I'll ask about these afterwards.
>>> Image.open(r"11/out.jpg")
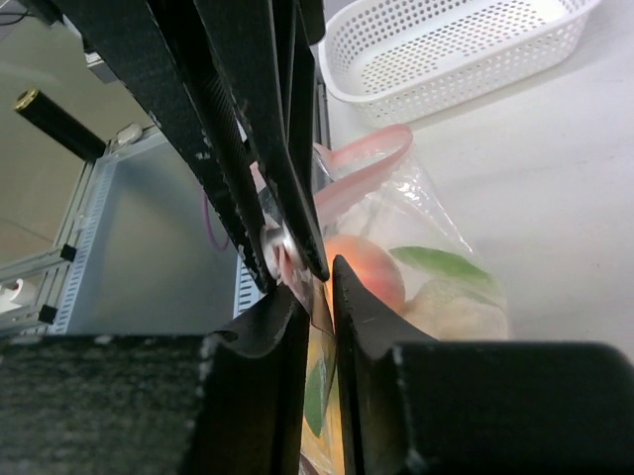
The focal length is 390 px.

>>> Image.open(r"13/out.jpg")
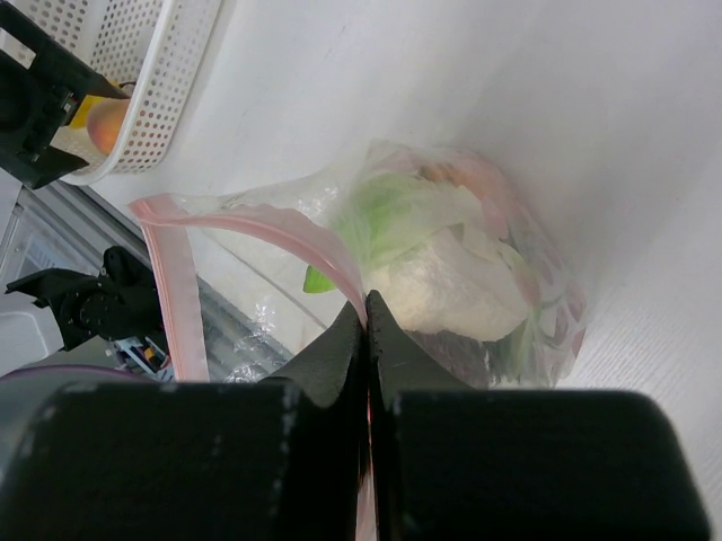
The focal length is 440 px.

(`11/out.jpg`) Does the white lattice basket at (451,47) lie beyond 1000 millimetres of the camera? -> no
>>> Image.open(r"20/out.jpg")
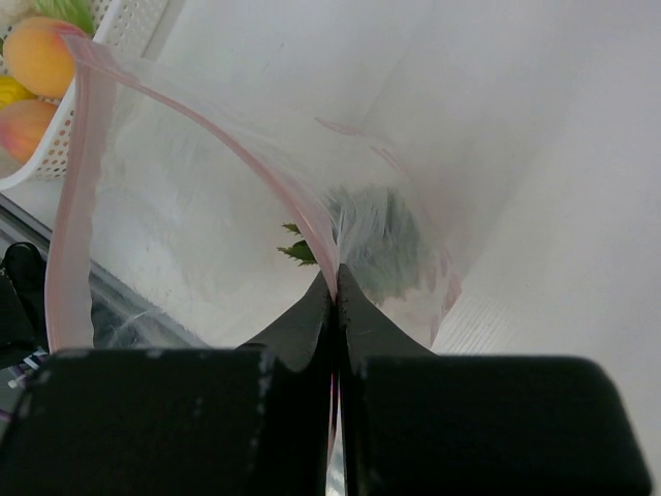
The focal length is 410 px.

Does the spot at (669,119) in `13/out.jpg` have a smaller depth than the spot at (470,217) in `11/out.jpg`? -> yes
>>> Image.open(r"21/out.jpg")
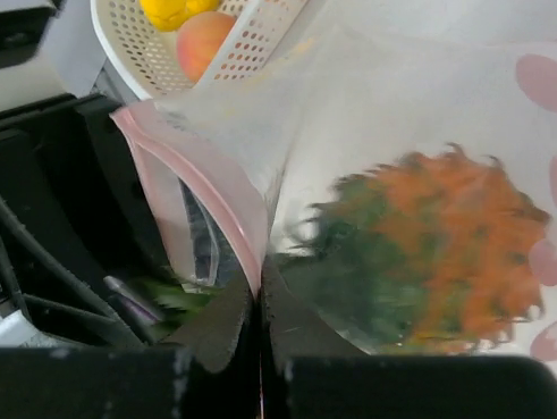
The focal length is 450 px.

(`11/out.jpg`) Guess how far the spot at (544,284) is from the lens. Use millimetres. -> ~392 millimetres
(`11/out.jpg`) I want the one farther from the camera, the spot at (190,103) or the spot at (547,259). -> the spot at (547,259)
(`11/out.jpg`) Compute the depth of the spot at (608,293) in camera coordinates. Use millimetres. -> ~366 millimetres
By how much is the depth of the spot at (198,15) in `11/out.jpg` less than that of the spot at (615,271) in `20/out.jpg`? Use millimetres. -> 300 millimetres
